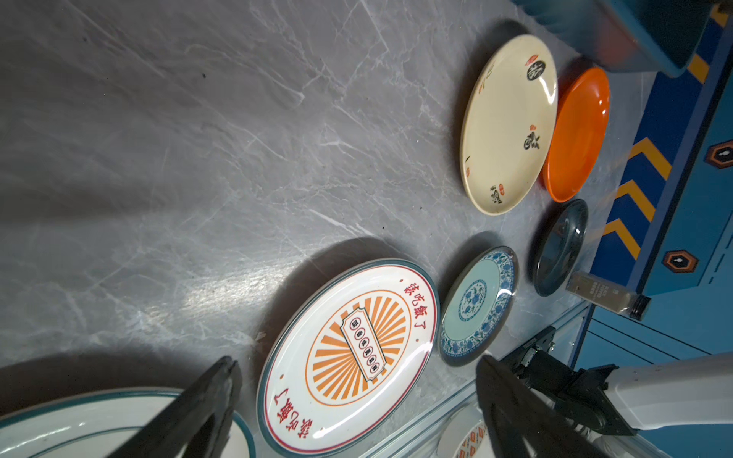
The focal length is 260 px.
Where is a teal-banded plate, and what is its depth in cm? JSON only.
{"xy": [485, 287], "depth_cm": 33.2}
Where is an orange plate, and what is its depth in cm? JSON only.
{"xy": [581, 124], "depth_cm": 34.5}
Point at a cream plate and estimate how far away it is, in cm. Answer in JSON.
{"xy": [512, 104], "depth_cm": 26.0}
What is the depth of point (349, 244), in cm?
20.2
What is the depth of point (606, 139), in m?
0.422
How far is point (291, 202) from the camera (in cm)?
16.8
